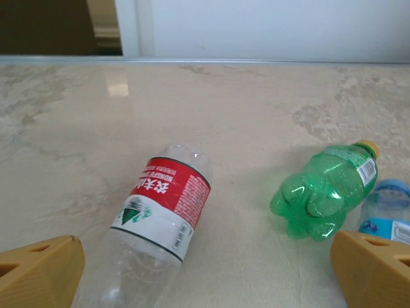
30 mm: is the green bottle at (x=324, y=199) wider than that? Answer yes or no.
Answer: yes
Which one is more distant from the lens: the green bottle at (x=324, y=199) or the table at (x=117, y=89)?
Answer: The table, by depth.
